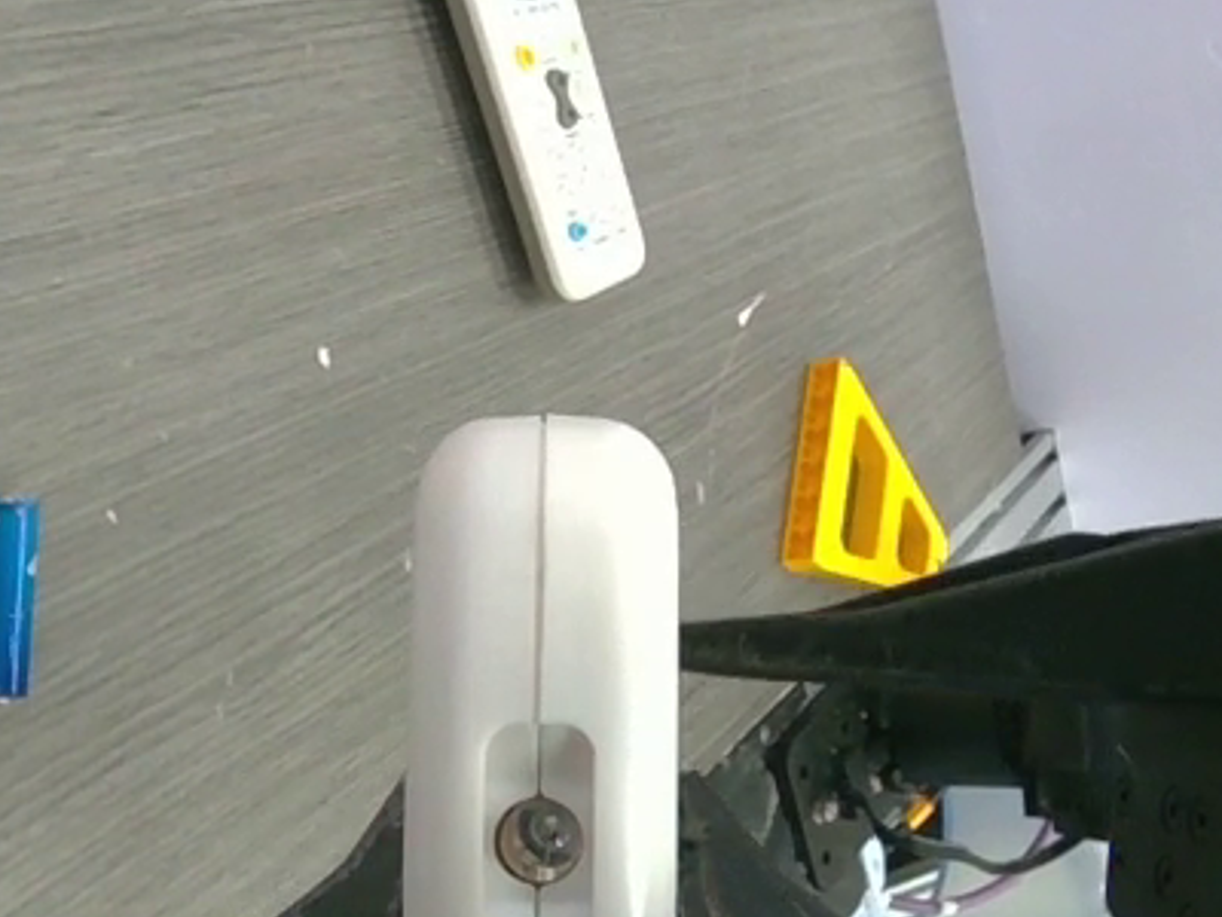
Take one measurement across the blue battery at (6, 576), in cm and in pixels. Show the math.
Physical span: about 4.1 cm
Opposite edges: (0, 698), (10, 500)
Span in the image = sqrt((10 - 0)^2 + (698 - 500)^2) = 198 px
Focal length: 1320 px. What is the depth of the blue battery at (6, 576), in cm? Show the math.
Distance = focal length * physical span / span in the image = 1320 * 4.1 / 198 = 27.3 cm
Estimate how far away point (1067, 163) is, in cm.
75.0
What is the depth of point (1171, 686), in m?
0.143
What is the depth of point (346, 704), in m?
0.357
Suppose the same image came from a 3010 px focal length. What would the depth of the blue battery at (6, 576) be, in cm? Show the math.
Distance = focal length * physical span / span in the image = 3010 * 4.1 / 198 = 62.3 cm
